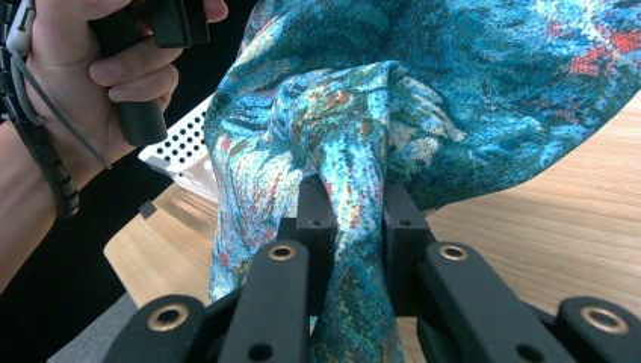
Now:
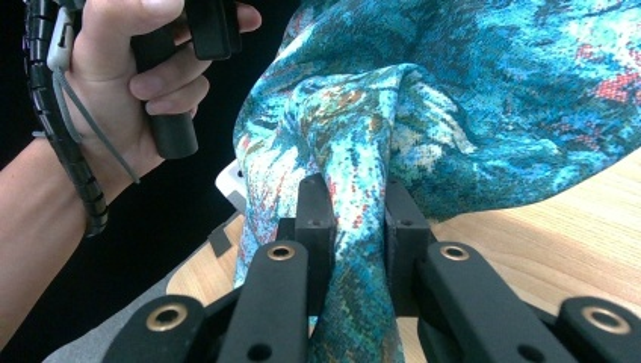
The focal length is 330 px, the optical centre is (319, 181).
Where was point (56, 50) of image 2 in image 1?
[16, 33]
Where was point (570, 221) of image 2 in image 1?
hidden
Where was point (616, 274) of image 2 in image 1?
hidden
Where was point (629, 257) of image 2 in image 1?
hidden
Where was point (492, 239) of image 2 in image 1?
hidden
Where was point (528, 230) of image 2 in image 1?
hidden
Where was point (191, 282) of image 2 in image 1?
[128, 232]
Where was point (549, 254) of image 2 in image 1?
hidden
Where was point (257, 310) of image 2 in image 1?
on the gripper
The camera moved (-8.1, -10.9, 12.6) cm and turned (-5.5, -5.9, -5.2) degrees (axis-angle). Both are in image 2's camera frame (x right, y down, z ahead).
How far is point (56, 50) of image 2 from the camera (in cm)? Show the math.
Same point in image 1: (16, 33)
Lens distortion: small
Corrected for the turn = (16, 33) rotated by (5.5, 5.9, 5.2) degrees = (75, -18)
Parallax in y = -18 - 50 = -68 px
Pixels from centre = -18 - 181 = -199 px
Depth = (focal length · move down - pixels from centre · move ahead) / parallax = (330 · (-10.9) - (-199) · 12.6) / (-68) = (-3597 - (-2507.4)) / (-68) = -1089.6 / (-68) = 16.0 cm
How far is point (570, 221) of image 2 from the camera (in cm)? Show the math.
Same point in image 1: hidden, so can't triangulate
Estimated depth ≈ 22.7 cm
